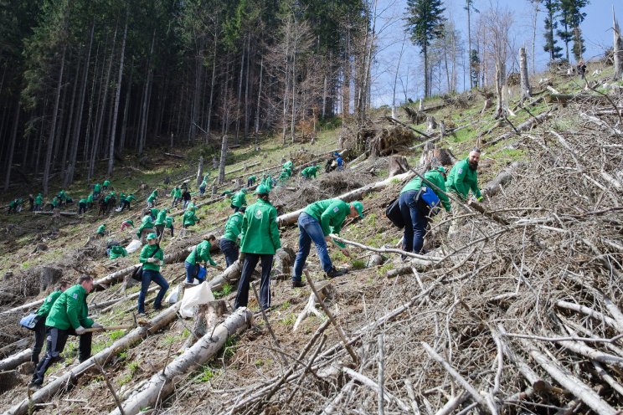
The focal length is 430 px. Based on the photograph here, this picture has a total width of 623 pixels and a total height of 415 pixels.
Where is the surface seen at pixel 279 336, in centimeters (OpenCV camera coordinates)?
(-37, 147, 493)

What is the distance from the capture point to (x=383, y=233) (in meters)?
8.34

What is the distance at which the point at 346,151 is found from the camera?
1797 centimetres

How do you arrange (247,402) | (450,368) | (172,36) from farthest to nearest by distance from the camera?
(172,36), (247,402), (450,368)

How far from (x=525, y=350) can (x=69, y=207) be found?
29.3 metres

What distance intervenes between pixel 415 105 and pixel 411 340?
3441 cm

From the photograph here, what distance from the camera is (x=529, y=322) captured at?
2.88m

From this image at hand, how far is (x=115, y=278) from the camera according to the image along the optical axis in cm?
1091

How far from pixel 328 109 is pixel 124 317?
3774 cm

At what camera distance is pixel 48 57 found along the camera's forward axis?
31.4 metres

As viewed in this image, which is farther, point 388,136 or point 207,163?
point 207,163

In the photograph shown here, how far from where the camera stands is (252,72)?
45156mm

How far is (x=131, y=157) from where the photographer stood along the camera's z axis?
3819 cm

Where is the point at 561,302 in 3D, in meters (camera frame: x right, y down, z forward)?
(1.69, 0.64, 2.94)

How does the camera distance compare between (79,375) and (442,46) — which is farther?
(442,46)

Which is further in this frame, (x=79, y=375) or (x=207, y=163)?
(x=207, y=163)

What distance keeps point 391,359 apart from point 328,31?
4432 cm

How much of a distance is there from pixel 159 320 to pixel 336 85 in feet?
126

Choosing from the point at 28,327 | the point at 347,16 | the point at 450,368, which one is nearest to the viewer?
the point at 450,368

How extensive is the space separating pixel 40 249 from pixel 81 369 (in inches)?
567

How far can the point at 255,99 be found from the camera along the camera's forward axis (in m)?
46.2

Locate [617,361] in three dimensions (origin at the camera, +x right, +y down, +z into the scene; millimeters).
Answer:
(1696, 856, 2410)

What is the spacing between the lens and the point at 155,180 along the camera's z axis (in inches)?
1254
